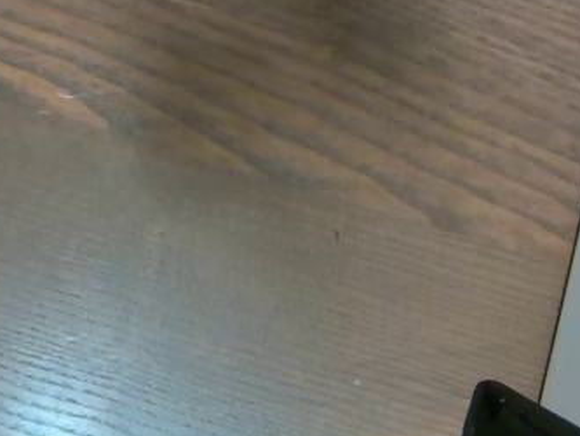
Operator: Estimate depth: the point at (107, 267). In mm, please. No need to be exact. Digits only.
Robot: 255
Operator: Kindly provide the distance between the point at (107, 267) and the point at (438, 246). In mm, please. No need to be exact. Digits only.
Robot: 160
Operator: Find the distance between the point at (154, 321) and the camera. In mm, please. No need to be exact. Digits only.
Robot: 260
